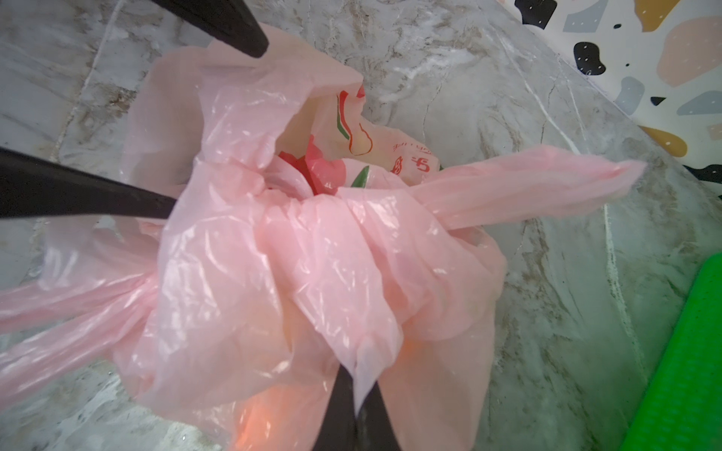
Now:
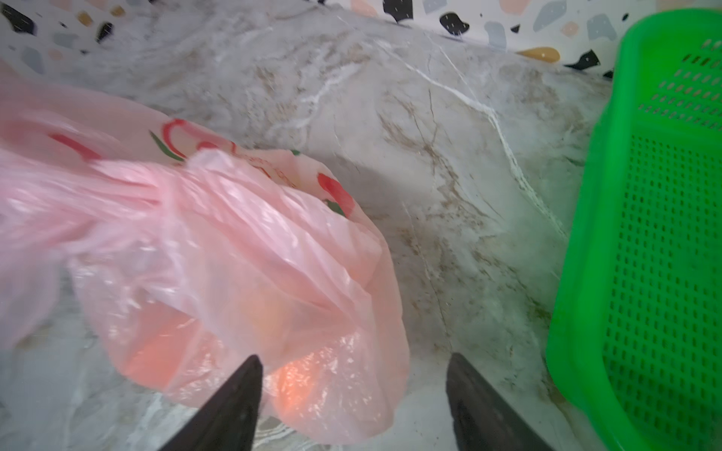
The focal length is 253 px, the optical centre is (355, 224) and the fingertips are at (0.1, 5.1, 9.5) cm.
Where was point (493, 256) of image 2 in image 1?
[562, 363]
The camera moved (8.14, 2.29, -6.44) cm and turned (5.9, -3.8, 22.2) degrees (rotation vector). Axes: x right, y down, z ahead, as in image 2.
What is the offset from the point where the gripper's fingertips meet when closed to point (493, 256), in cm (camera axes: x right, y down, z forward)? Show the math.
Match in image 1: (562, 363)
Lens distortion: small
Corrected for the turn = (562, 363) rotated by (-5.9, 3.8, -22.2) degrees = (651, 304)
Parallax in x = 651 - 493 = 158 px
Pixels from centre = 651 - 355 = 296 px
Depth = (focal length * move right - pixels from centre * move ahead) / parallax = (253 * 8.14 - 296 * (-6.44)) / 158 = (2059.42 - (-1906.24)) / 158 = 3965.66 / 158 = 25.1 cm
Right of the camera ~ 13.8 cm
Down from the camera ~ 3.0 cm
Offset = (right, down, depth) - fingertips = (13.8, 3.0, 25.1) - (0.1, 5.1, 9.5) = (13.7, -2.1, 15.6) cm
Between the fingers? no
